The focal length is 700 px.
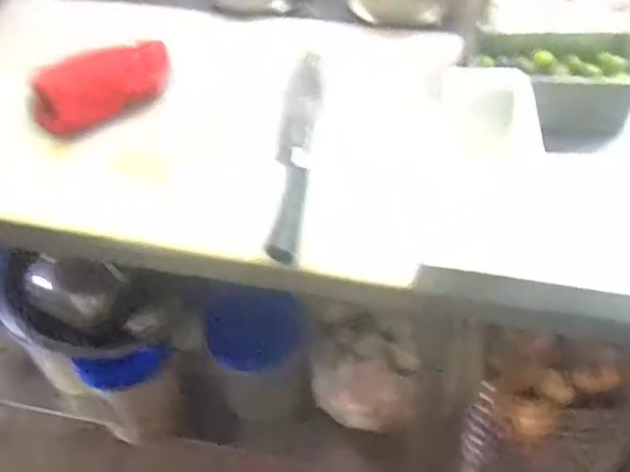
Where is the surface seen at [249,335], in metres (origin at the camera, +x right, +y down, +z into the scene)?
(-0.108, 0.164, 1.142)

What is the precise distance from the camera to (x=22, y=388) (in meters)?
1.342

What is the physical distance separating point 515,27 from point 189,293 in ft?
1.997

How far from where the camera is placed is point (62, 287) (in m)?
0.970

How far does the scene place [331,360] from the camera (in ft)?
3.720

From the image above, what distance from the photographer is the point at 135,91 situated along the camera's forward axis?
740 mm

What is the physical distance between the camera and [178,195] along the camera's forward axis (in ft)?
2.217

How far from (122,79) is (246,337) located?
20.90 inches

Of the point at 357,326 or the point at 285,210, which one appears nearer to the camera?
the point at 285,210

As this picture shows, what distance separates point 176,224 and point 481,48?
367 millimetres

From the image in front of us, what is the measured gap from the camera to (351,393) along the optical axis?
1130mm

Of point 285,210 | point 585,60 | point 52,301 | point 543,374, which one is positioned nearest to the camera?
point 285,210

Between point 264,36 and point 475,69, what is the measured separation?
0.257 m

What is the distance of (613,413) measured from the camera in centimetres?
106.9

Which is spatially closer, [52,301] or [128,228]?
[128,228]

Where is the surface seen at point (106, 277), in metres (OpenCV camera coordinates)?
(-0.299, 0.060, 0.999)

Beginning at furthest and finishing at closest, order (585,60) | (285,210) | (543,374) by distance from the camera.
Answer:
1. (543,374)
2. (585,60)
3. (285,210)

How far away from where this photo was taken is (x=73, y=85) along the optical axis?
71.7 centimetres

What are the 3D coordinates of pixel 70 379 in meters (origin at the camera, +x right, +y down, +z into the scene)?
(-0.400, 0.235, 1.135)

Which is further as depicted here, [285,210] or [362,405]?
[362,405]

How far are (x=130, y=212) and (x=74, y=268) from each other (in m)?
0.343

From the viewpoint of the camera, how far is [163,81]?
2.470 feet

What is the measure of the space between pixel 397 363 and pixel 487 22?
57.7 centimetres
